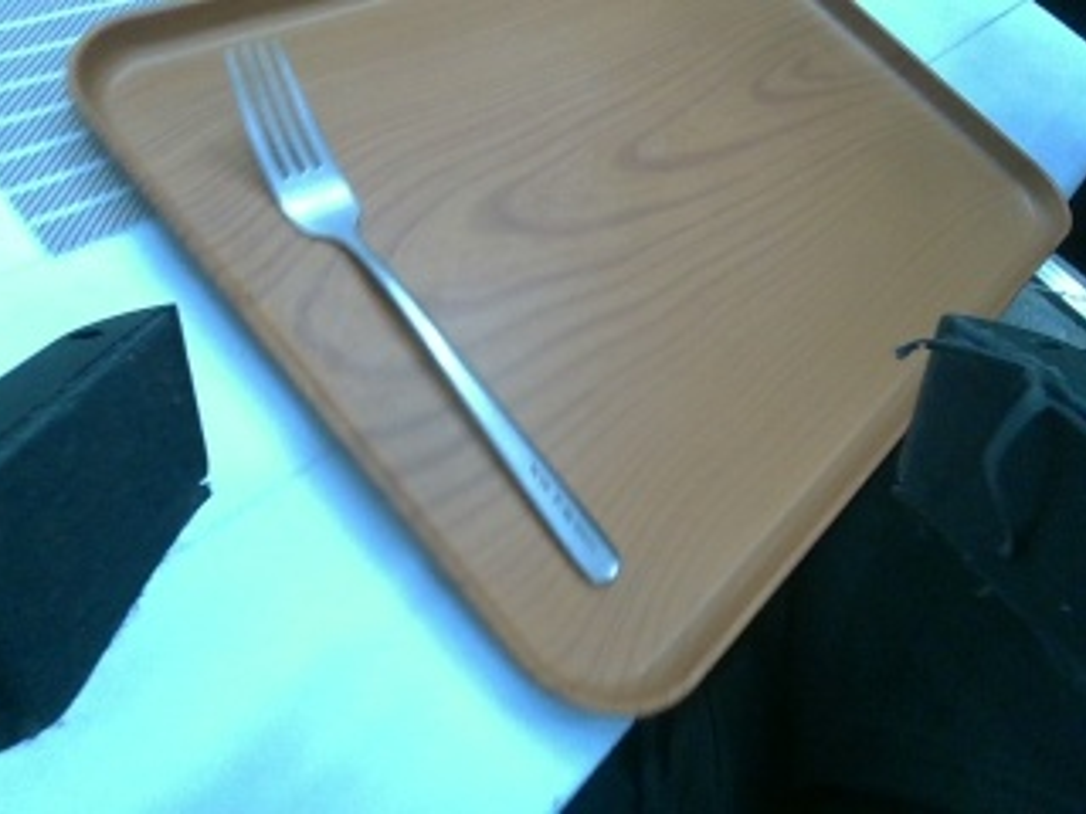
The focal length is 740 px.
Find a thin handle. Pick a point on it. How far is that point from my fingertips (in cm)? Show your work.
Where the fingertips would meet: pixel (535, 375), depth ~ 10.8 cm
Thin handle: pixel (568, 520), depth ~ 20.9 cm
Ahead = object depth - fingertip depth = 20.9 - 10.8 = 10.1 cm
Right of the fingertips ~ 1.4 cm
Down from the fingertips ~ 3.7 cm
Total distance = sqrt(ahead**2 + right**2 + down**2) = sqrt(10.1**2 + 1.4**2 + 3.7**2) = 10.8 cm
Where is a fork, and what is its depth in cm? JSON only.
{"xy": [300, 167], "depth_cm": 23.8}
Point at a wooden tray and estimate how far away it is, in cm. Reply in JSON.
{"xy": [694, 198], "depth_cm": 29.4}
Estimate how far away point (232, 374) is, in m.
0.204
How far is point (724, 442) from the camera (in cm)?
24.1
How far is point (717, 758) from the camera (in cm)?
24.7
